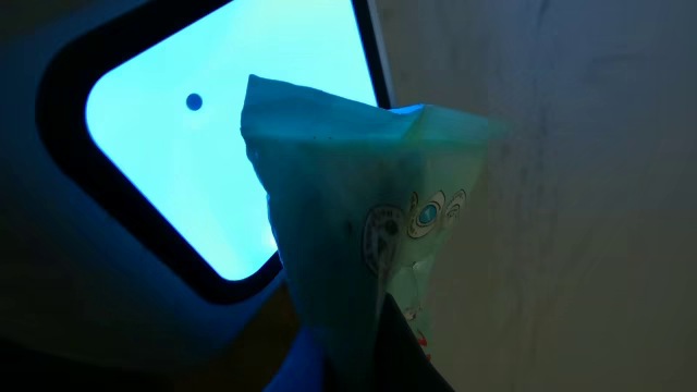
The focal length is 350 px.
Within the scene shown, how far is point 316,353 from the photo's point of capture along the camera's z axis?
0.218 feet

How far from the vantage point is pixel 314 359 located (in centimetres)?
6.4
